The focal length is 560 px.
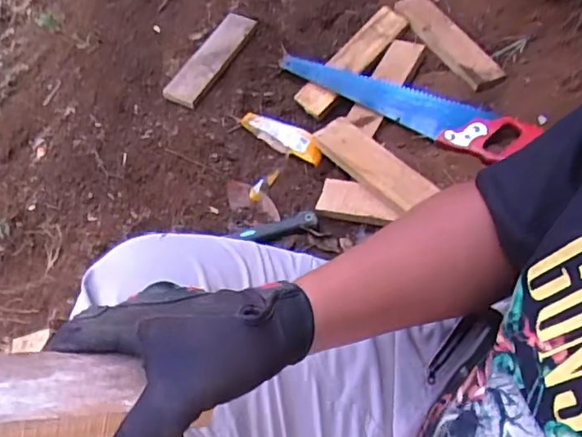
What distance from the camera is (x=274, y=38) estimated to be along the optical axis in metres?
1.093

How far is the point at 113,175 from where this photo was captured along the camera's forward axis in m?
0.943

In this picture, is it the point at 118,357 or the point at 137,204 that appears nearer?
the point at 118,357

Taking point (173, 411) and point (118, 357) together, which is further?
point (118, 357)

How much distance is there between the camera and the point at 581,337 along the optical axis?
29.0 centimetres

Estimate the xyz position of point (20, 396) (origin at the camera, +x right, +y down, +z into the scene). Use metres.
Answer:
(-0.152, 0.100, 0.309)

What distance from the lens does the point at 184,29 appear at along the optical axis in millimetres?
1128

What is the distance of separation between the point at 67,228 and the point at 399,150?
553 mm

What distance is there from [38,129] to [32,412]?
962mm

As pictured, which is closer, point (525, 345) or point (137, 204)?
point (525, 345)

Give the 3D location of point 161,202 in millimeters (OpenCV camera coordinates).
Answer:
(-212, -25, 914)

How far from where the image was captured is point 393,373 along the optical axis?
0.501 meters

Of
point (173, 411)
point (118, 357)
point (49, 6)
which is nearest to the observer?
point (173, 411)

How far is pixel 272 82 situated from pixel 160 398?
0.805 m

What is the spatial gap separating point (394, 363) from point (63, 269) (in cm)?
58.3

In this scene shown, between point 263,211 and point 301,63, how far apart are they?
0.301 meters

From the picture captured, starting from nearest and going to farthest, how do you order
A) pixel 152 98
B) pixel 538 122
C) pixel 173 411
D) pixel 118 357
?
1. pixel 173 411
2. pixel 118 357
3. pixel 538 122
4. pixel 152 98

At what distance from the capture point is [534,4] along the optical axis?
940mm

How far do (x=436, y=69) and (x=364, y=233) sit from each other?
0.325 meters

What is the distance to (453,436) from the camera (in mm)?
383

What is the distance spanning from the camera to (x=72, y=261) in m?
0.868

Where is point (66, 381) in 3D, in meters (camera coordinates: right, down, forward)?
(-0.134, 0.097, 0.330)

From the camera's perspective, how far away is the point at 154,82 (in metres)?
1.079
